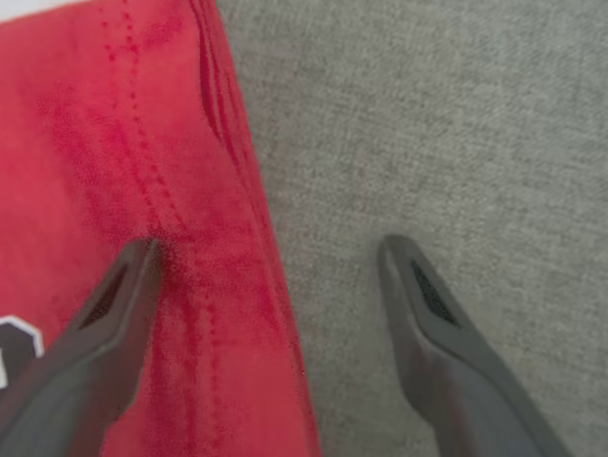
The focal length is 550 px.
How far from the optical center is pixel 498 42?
11.0cm

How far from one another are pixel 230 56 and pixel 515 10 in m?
0.057

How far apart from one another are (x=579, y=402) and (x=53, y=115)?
0.380 ft

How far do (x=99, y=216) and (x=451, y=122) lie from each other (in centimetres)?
7.1

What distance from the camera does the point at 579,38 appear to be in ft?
0.358

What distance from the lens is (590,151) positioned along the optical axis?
106 mm

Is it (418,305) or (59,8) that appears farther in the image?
(59,8)

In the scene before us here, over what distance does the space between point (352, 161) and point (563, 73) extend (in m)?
0.044

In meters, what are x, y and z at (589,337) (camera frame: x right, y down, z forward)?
(0.051, 0.020, 0.101)

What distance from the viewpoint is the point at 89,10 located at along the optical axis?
11.7 cm

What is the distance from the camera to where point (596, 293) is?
0.102m

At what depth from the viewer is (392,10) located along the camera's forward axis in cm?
11.2

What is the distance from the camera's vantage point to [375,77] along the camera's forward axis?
0.360ft

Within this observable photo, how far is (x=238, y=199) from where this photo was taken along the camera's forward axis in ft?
0.345

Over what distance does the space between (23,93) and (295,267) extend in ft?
0.224

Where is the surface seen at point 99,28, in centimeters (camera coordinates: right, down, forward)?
(-4.3, -4.2, 11.5)

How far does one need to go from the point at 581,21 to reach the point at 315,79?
0.053 metres

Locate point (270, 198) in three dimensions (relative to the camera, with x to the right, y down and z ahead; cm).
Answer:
(-0.7, -0.6, 10.7)

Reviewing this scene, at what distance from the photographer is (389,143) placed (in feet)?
0.353
